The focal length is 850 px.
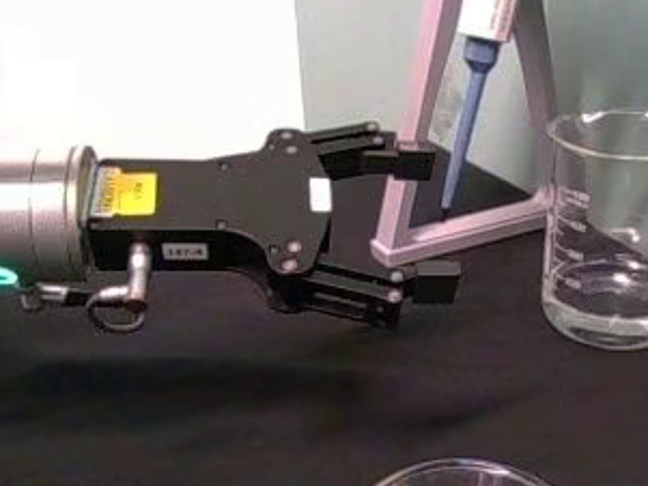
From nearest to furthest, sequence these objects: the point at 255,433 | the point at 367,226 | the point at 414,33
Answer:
1. the point at 255,433
2. the point at 367,226
3. the point at 414,33

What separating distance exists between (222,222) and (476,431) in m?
0.165

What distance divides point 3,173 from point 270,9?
80.0cm

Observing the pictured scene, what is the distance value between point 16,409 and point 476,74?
1.012 ft

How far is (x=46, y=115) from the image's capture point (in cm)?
105.4

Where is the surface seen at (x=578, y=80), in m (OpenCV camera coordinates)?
(0.190, -0.121, 0.625)

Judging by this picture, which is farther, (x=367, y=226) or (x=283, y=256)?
(x=367, y=226)

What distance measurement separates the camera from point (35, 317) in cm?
54.7

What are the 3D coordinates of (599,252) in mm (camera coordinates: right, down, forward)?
(152, 5, 456)

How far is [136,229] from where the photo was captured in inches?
13.55

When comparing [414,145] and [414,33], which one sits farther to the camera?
[414,33]

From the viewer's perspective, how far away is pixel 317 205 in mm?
355

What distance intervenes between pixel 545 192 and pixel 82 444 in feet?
1.297

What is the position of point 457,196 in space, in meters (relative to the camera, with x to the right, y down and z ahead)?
(0.112, -0.038, 0.704)

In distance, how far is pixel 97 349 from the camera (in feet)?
1.659

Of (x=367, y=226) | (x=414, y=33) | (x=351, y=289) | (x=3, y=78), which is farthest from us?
(x=3, y=78)

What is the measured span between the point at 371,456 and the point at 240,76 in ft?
2.607

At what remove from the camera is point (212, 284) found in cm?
57.2

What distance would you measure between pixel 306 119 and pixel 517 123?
499 millimetres

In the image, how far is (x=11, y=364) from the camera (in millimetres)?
497

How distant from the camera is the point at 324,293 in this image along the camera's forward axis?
34.1cm

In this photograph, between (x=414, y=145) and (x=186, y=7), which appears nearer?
(x=414, y=145)

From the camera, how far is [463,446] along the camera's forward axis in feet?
1.313
